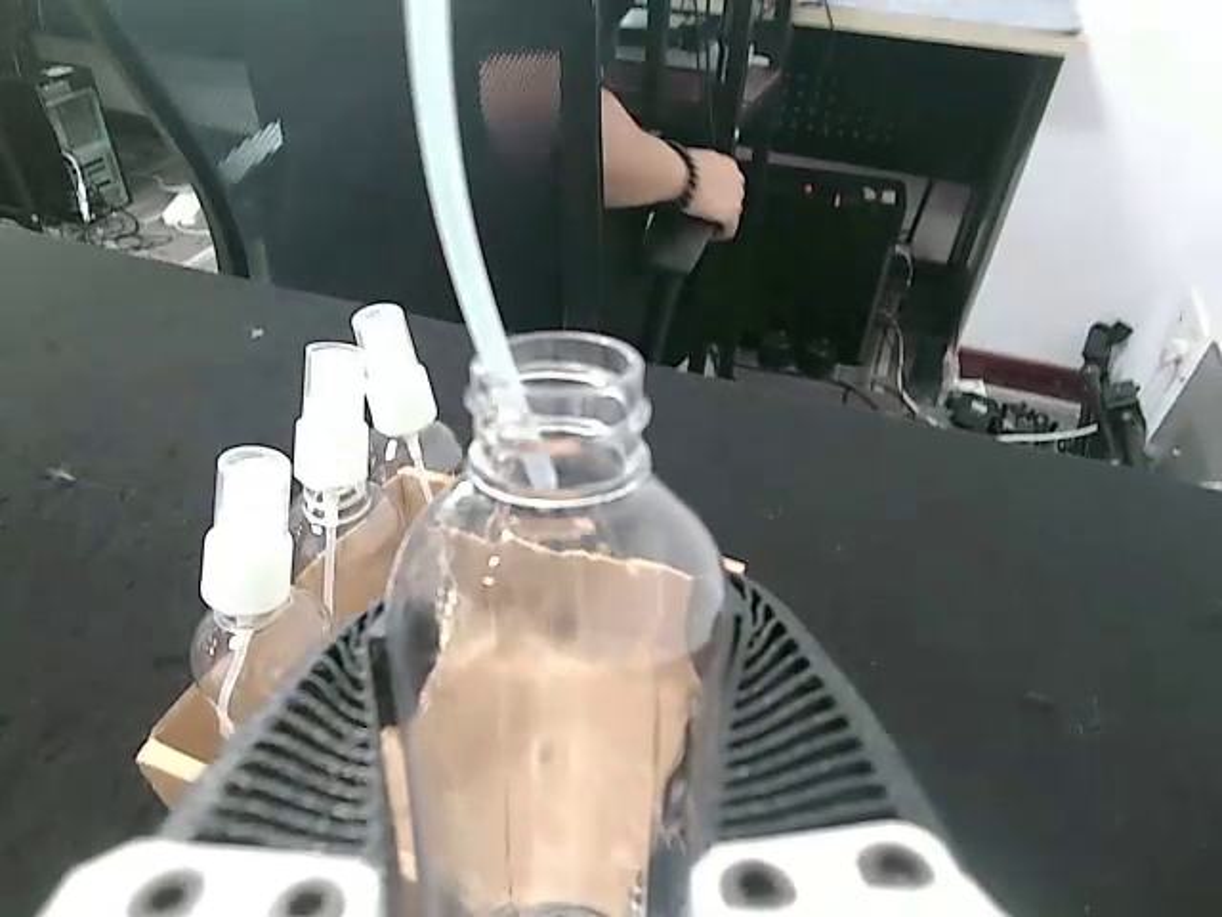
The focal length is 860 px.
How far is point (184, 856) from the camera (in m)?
0.076
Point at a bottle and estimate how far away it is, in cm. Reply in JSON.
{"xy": [558, 625], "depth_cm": 10.4}
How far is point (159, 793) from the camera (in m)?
0.275
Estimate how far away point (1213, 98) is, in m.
1.216
